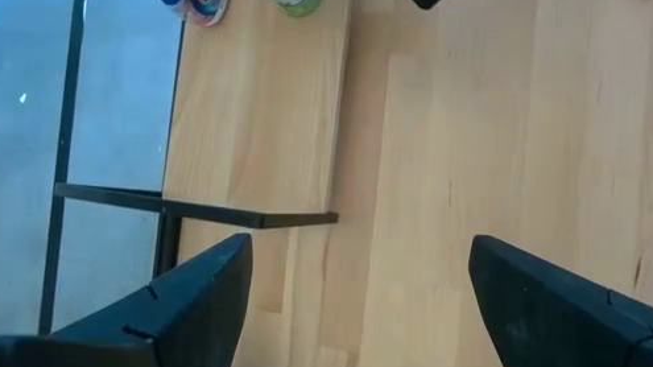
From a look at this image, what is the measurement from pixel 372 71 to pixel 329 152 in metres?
0.109

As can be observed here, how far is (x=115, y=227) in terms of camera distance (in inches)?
60.94

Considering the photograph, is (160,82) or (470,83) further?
(160,82)

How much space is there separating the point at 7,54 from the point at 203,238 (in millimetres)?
1928

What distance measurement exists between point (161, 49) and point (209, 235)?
125.3 centimetres

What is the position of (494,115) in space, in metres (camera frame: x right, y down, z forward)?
(0.165, -0.067, 0.422)

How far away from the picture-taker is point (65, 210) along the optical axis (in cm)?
163.9

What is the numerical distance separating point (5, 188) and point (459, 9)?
199.9cm

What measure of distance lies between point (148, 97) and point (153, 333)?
1.648m

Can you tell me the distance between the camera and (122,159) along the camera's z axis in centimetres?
156.6

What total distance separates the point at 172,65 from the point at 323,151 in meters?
1.276

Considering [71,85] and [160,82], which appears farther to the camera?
[71,85]

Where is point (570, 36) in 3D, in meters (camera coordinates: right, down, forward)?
(0.231, -0.140, 0.405)

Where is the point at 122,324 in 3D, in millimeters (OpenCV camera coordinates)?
(-30, 20, 61)

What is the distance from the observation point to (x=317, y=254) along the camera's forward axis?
47.1 cm

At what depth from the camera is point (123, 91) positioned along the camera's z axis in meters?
1.590

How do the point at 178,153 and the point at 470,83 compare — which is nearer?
the point at 470,83

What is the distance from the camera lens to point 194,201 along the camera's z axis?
1.566 ft

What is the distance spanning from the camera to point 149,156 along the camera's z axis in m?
1.523

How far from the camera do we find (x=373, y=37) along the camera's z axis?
18.53 inches

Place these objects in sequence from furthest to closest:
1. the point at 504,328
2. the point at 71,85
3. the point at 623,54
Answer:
the point at 71,85, the point at 623,54, the point at 504,328

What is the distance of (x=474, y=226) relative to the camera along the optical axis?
1.375ft

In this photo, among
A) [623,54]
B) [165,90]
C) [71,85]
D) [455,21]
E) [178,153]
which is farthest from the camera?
[71,85]
